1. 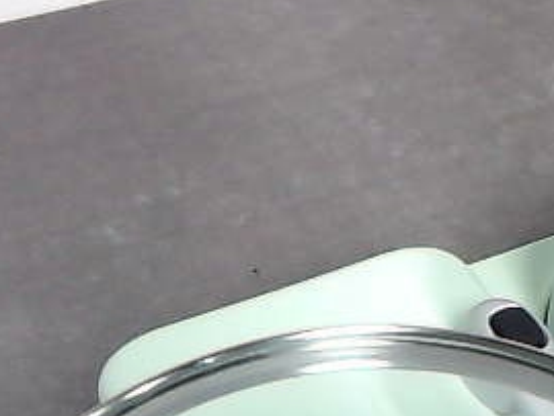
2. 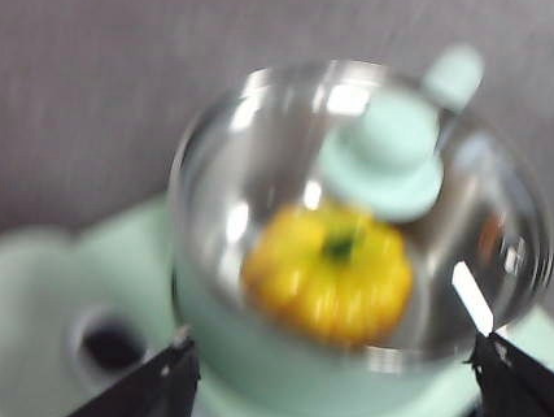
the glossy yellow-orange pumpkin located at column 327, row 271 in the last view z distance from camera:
24 centimeters.
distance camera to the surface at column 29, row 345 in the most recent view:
25 centimeters.
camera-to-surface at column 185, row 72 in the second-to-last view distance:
65 centimeters.
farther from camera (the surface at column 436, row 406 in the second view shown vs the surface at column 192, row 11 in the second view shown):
The surface at column 192, row 11 in the second view shown.
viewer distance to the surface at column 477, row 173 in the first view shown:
57 centimeters.
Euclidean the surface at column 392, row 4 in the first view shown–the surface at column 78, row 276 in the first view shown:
32 centimeters.
